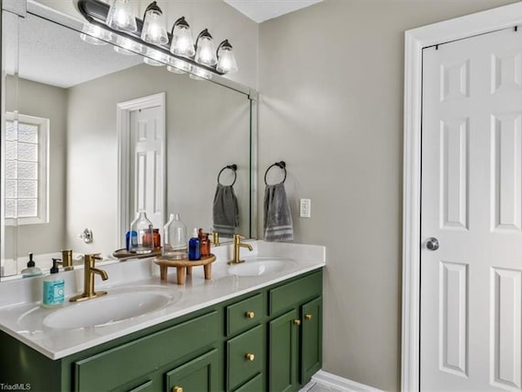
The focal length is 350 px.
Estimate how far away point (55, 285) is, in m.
1.339
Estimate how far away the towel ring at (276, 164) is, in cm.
245.1
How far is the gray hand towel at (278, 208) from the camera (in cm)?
233.2
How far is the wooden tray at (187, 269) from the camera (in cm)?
168.3
